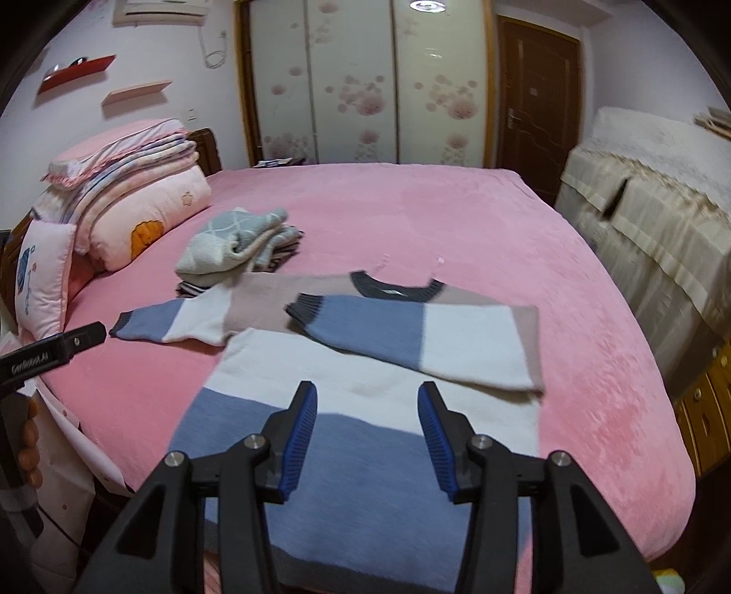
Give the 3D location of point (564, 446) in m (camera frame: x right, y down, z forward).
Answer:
(0.246, 0.164, 0.257)

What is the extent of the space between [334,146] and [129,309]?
2.141 meters

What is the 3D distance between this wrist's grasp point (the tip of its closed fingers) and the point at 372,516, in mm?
191

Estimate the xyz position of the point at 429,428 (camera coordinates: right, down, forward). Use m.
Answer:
(0.023, 0.042, 0.097)

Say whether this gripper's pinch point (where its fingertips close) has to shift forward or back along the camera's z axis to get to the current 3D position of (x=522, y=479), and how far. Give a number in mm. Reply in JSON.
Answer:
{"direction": "back", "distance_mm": 67}

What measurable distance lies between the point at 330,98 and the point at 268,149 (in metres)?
0.790

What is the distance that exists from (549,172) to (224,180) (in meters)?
3.012

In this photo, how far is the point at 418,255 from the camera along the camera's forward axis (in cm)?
60.2

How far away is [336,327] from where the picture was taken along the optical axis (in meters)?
0.428

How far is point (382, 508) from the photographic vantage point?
0.232 meters

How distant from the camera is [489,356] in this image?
0.363 metres

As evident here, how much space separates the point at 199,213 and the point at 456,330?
3.982 feet

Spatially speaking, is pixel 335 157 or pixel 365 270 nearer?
pixel 365 270

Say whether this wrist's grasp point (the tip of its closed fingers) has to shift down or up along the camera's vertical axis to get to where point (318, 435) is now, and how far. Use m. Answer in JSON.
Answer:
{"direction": "down", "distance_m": 0.100}

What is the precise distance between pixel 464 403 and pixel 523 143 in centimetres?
295.8

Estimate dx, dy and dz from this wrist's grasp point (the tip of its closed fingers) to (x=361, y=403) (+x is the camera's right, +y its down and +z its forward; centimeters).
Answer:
(-0.8, 7.1, 20.0)

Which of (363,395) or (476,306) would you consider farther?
(476,306)

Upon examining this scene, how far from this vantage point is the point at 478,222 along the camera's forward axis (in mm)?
737

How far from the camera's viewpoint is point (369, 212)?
83.3 centimetres

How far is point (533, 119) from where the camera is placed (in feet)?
6.235

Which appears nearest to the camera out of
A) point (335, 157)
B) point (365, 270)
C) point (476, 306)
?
point (476, 306)

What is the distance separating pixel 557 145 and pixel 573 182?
49.38 inches

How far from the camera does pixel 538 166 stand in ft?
7.245

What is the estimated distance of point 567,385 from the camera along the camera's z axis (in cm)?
31.9

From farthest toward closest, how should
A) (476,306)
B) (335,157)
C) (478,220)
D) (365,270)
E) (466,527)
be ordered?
1. (335,157)
2. (478,220)
3. (365,270)
4. (476,306)
5. (466,527)

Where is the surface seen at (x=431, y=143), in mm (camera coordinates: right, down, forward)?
(516, -1374, 1892)

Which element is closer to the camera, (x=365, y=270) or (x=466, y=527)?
(x=466, y=527)
